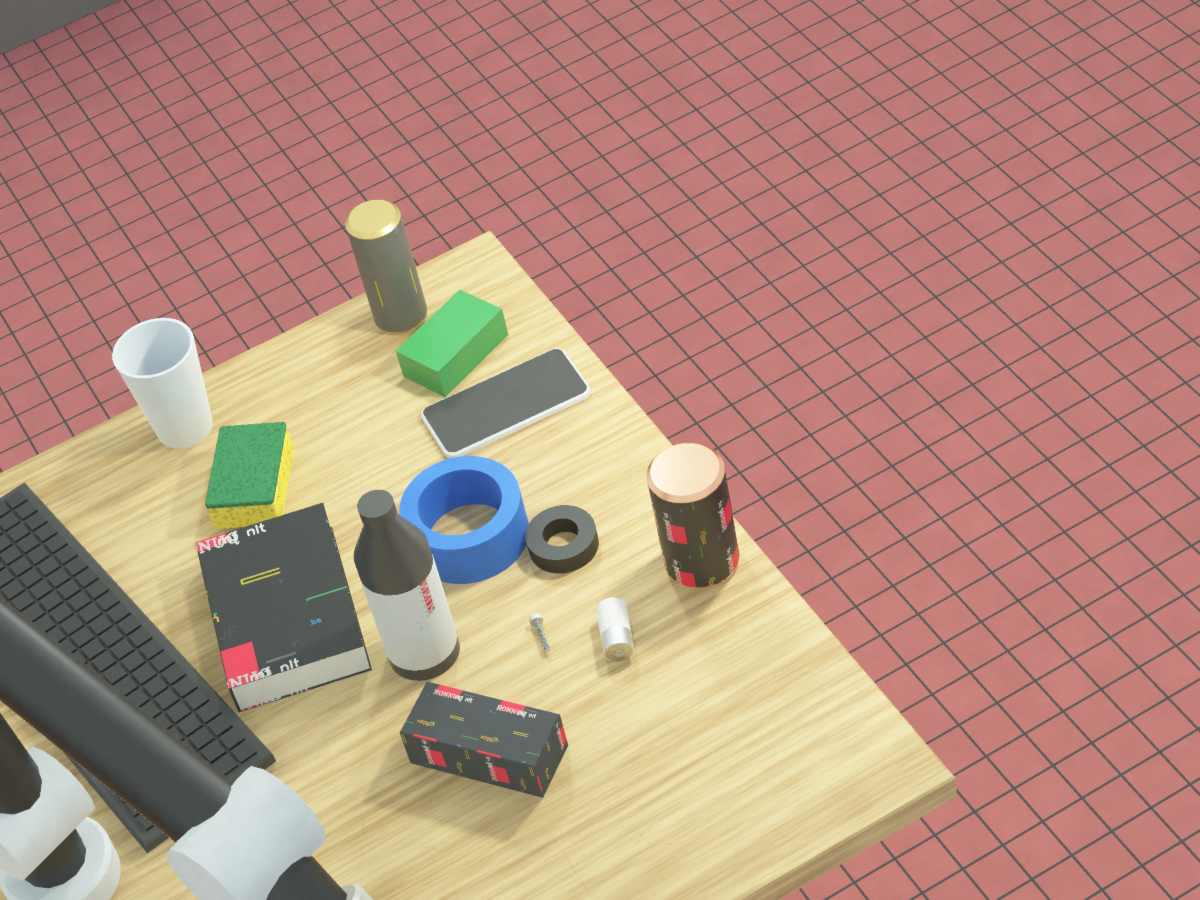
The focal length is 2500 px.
> Estimate the true distance between the point at 476,709 and the bottle near 404,591. Round it.
0.1m
> I'd like the distance from the camera to the book near 281,607. Round it.
2.2m
> Is the distance from the camera to the point at 123,393 smaller than the distance from the camera to the bottle near 404,591? Reply YES or NO.
NO
> The point at 165,845 vs the point at 643,215: is the first one farther from the camera? Reply YES or NO.
NO
> Find the depth of the box near 484,739. Round it.
2.0m
